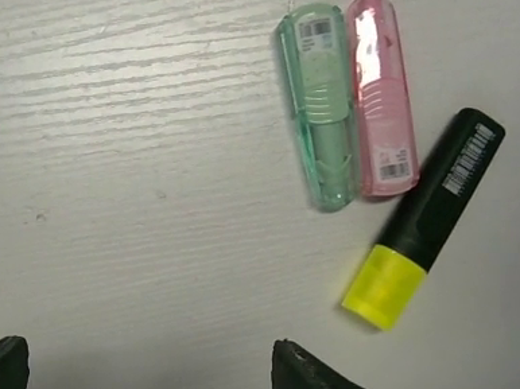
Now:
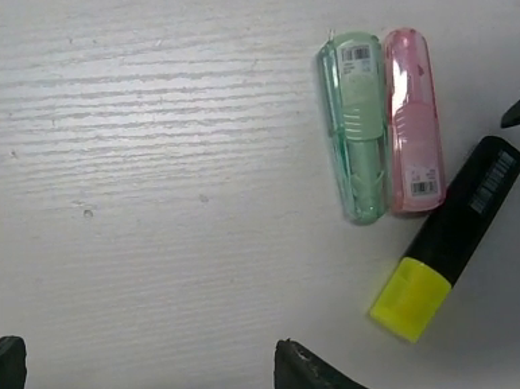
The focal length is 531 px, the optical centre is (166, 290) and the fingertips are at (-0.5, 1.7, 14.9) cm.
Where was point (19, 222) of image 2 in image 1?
out of view
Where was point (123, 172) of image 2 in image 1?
[74, 173]
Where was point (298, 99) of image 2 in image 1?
[257, 80]
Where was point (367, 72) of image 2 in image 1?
[328, 48]
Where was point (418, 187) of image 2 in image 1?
[388, 170]
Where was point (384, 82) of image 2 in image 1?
[348, 58]
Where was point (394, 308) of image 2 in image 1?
[366, 298]
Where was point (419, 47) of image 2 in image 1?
[386, 15]
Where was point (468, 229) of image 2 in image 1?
[442, 212]
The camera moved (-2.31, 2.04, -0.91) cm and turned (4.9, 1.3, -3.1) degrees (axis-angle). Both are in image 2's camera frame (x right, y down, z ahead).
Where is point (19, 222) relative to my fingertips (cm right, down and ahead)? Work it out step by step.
Match in image 1: out of view, so can't triangulate
Depth ≈ 24.0 cm
Right of the camera = (x − centre x) × depth ÷ focal length = (19 − 166) × 24.0 ÷ 531 = -6.6 cm
Down from the camera = (y − centre y) × depth ÷ focal length = (222 − 290) × 24.0 ÷ 531 = -3.1 cm
From the fingertips = (right, down, depth) − fingertips = (-6.6, -3.1, 24.0) − (-0.5, 1.7, 14.9) = (-6.1, -4.8, 9.1) cm
Would closing now pinch that exact spot? no
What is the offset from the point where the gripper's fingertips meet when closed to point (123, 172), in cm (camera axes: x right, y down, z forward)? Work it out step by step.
Match in image 1: (74, 173)
Lens distortion: small
With the camera's turn undone = (74, 173) rotated by (-4.9, -1.3, 3.1) degrees = (68, 214)
Shift in x = 68 − 123 = -55 px
Pixels from centre = 68 − 166 = -98 px
Depth = (focal length × move right − pixels from centre × move ahead) ÷ shift = (531 × (-2.31) − (-98) × (-0.91)) ÷ (-55) = (-1226.61 − 89.18) ÷ (-55) = -1315.79 ÷ (-55) = 23.9 cm
Right of the camera = (x − centre x) × depth ÷ focal length = (123 − 166) × 23.9 ÷ 531 = -1.9 cm
Down from the camera = (y − centre y) × depth ÷ focal length = (172 − 290) × 23.9 ÷ 531 = -5.3 cm
From the fingertips = (right, down, depth) − fingertips = (-1.9, -5.3, 23.9) − (-0.5, 1.7, 14.9) = (-1.4, -7.0, 9.0) cm
Would closing now pinch that exact spot? no
